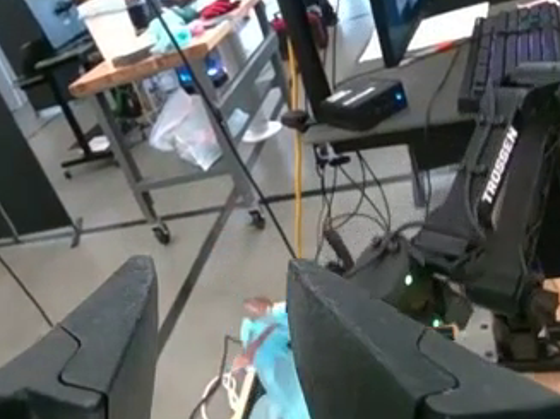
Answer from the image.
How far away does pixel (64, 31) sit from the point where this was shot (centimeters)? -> 377.6 cm
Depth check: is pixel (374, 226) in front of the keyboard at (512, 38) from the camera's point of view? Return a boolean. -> false
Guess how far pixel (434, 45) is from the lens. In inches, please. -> 50.6 in
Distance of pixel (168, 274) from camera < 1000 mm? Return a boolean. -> false
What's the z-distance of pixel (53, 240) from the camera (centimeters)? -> 363.3 cm
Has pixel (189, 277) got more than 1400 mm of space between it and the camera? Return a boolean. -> true
